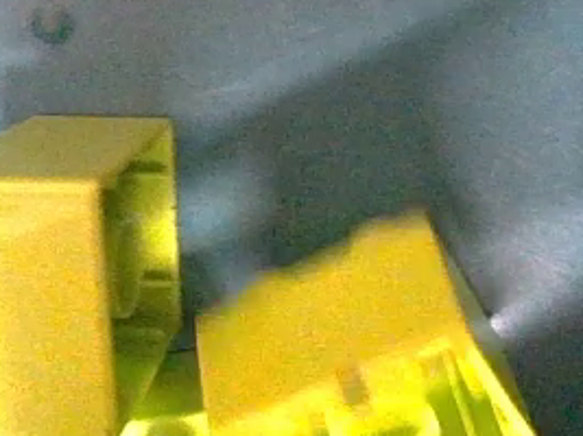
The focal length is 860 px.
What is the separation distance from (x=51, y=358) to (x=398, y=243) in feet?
0.15

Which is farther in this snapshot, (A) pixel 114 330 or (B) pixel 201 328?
(B) pixel 201 328

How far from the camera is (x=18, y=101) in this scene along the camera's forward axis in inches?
4.72

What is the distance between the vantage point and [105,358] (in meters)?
0.10

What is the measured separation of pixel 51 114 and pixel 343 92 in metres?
0.04

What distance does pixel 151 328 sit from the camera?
0.12 meters

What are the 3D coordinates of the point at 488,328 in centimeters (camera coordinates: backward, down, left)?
(-11.8, 1.5, -2.8)

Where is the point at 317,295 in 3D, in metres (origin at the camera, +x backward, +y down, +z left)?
(-0.116, 0.010, -0.004)

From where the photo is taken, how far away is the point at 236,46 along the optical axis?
4.51 inches

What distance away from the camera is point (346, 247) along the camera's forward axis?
121 mm

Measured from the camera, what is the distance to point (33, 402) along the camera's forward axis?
9.9 cm

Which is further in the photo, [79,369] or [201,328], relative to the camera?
[201,328]

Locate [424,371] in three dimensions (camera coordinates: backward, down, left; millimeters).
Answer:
(-99, 18, -16)

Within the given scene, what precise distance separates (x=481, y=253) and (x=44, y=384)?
0.196 feet

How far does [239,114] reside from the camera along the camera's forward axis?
11.7 centimetres

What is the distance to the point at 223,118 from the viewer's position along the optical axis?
118 millimetres

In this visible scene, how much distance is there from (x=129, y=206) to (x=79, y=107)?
2.2 cm

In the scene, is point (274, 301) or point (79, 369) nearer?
point (79, 369)

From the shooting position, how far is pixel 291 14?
0.11 m
